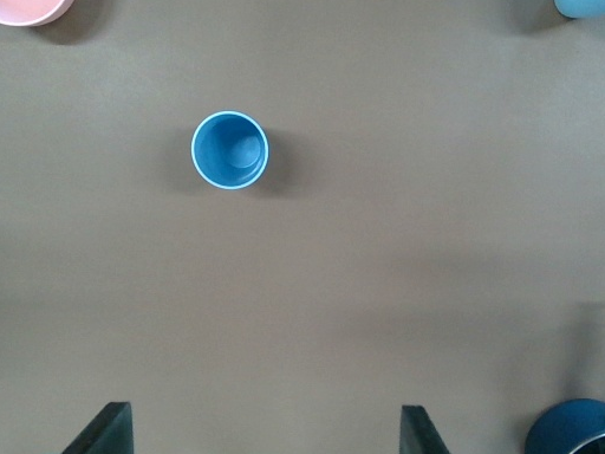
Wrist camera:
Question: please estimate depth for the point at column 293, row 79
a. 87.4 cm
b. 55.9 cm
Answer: b.

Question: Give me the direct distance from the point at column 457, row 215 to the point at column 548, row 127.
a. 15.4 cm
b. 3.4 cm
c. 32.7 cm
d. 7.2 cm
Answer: a.

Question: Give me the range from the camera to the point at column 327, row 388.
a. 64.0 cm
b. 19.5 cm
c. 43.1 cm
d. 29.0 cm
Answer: a.

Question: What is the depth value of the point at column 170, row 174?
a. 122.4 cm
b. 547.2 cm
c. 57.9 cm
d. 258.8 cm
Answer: c.

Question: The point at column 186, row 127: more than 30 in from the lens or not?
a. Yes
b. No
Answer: b.

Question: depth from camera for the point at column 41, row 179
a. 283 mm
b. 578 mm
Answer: b.

